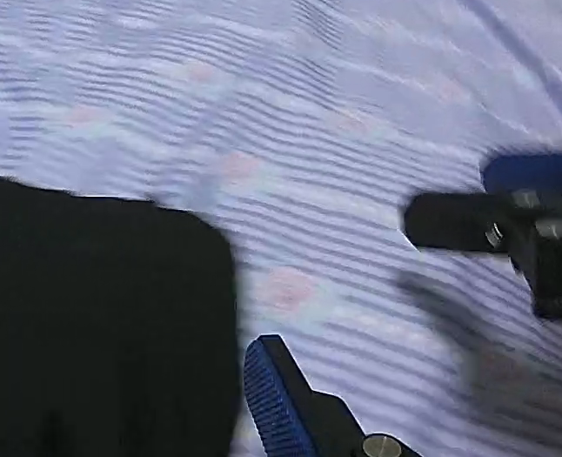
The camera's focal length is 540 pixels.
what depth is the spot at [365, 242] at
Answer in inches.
roughly 9 inches
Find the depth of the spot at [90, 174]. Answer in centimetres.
roughly 24 centimetres
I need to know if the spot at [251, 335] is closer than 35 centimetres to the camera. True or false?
true
